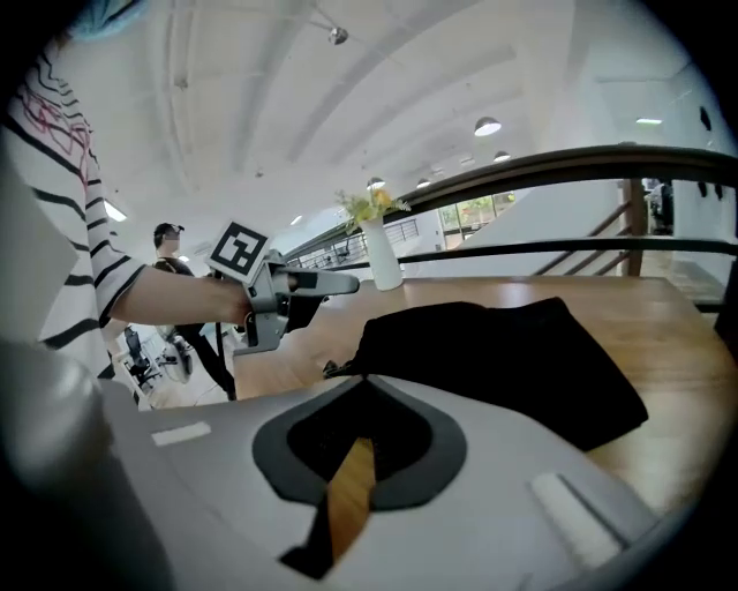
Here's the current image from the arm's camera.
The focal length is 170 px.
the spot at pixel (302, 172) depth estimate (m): 3.540
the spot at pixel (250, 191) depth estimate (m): 3.195
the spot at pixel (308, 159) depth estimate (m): 3.358
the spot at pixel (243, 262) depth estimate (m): 0.165
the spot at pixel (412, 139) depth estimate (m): 3.377
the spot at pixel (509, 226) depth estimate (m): 1.363
